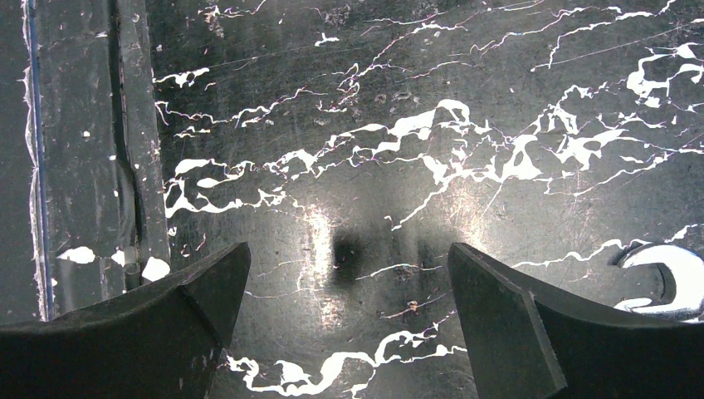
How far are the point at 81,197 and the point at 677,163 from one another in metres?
0.398

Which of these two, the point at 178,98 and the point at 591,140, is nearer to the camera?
the point at 591,140

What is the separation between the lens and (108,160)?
268 millimetres

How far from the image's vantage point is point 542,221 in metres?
0.216

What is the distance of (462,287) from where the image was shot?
5.14 inches

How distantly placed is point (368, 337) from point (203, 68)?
0.218 m

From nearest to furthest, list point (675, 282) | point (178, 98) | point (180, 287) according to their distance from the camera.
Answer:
point (180, 287), point (675, 282), point (178, 98)

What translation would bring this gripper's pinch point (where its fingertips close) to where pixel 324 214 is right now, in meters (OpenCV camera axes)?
(-0.017, -0.011, 0.088)

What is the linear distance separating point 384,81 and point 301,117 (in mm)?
60

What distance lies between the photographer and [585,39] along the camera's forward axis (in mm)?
218

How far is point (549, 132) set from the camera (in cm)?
21.8

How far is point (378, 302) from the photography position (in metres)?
0.229

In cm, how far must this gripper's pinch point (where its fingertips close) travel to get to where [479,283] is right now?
5.6

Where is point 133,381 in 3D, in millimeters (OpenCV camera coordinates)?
(-44, 36, 72)

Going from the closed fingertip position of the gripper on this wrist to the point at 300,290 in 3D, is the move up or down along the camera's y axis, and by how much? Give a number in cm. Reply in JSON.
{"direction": "down", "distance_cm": 3.8}

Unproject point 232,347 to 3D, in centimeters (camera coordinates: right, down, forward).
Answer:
(-8.1, 9.8, 24.2)

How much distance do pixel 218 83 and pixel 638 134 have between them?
10.67 inches

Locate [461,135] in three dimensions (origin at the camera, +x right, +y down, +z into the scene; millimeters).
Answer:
(68, -42, 226)

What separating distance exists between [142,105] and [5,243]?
148mm

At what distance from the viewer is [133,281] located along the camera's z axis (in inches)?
10.40

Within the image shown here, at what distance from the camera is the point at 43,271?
0.871 ft

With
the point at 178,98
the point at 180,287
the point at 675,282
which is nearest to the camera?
the point at 180,287

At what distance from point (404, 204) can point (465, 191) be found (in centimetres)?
3.8

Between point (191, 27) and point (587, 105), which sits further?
point (191, 27)

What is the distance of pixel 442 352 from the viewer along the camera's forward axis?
0.221 meters

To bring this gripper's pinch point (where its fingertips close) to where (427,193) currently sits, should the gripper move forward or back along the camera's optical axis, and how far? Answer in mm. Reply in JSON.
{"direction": "forward", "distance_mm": 78}

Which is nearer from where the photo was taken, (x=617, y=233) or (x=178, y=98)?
(x=617, y=233)
